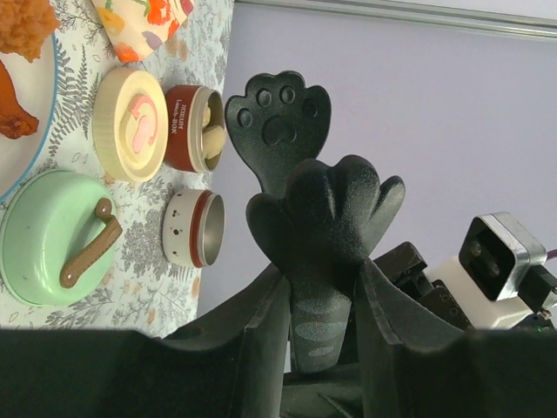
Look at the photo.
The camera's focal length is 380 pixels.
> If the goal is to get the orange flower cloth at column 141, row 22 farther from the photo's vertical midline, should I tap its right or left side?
right
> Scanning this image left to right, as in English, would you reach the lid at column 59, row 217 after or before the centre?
before
